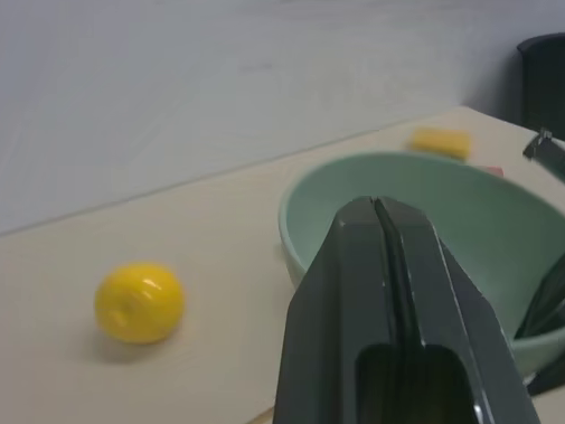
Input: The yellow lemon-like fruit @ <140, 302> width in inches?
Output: 2.7 inches
